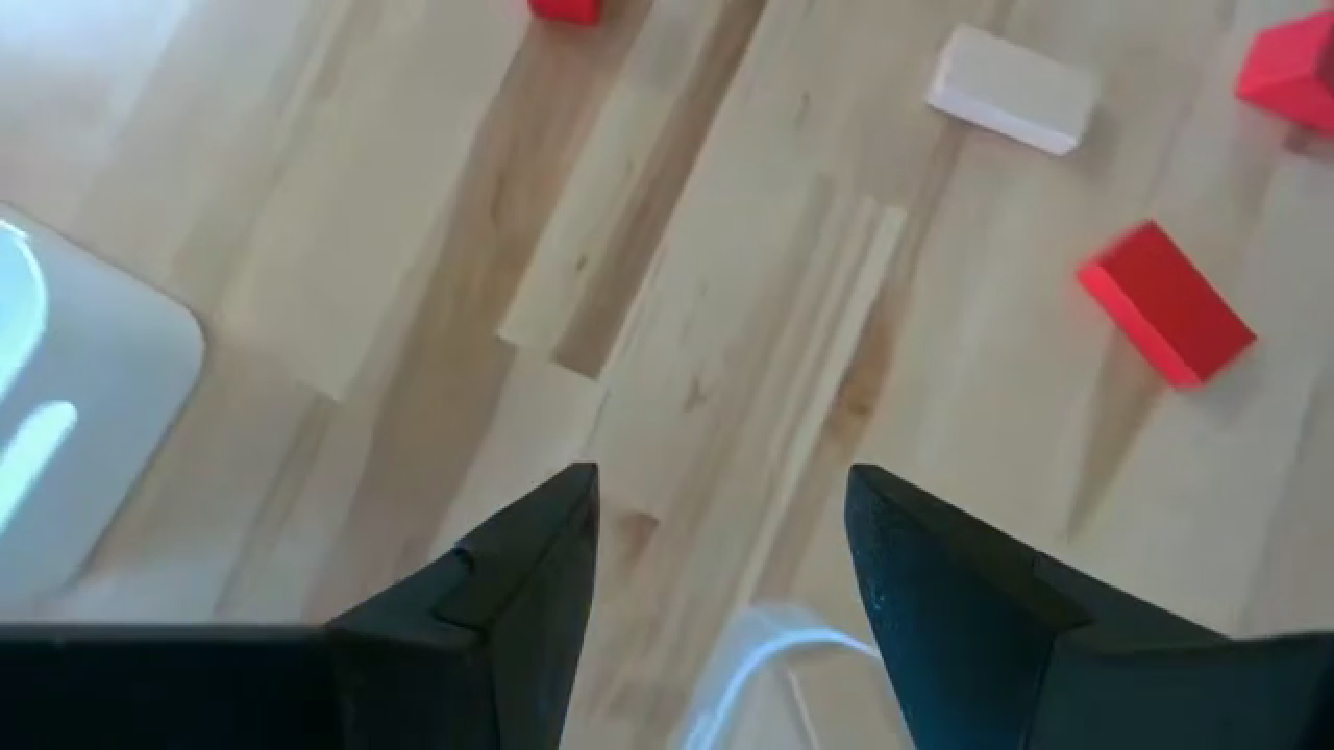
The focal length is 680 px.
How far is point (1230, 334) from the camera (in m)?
0.254
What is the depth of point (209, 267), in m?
0.270
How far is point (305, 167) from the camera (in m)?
0.274
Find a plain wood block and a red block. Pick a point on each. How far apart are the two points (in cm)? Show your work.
Plain wood block: at (1009, 92), depth ≈ 26.5 cm
Red block: at (1164, 307), depth ≈ 25.5 cm
Gap in the image plane ≈ 10.2 cm
Depth gap = 26.5 - 25.5 = 1.0 cm
Distance = √(gap in the image plane² + depth gap²) = √(10.2² + 1.0²) = 10.2 cm
